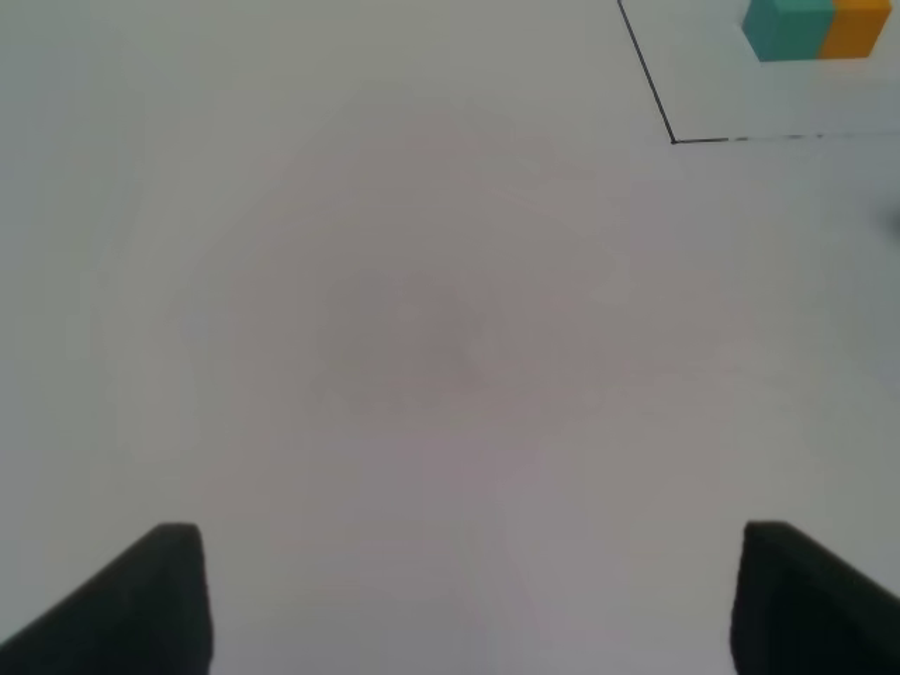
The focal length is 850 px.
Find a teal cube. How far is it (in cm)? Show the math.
Position in the image: (782, 28)
Edges: (744, 30), (827, 30)
Size in the image = 827 - 744 = 83 px
Real size ≈ 5.2 cm
Distance = focal length * real size / size in the image = 850 * 5.2 / 83 = 53.3 cm
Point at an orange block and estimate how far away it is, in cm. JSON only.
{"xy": [858, 24], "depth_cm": 54.1}
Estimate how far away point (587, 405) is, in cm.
39.6
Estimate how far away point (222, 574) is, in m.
0.34
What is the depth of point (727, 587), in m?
0.34
